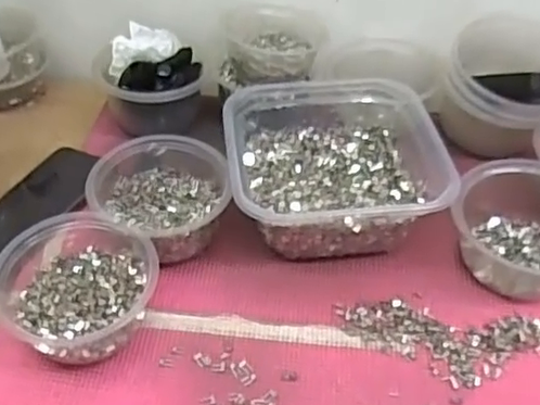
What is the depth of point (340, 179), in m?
0.539
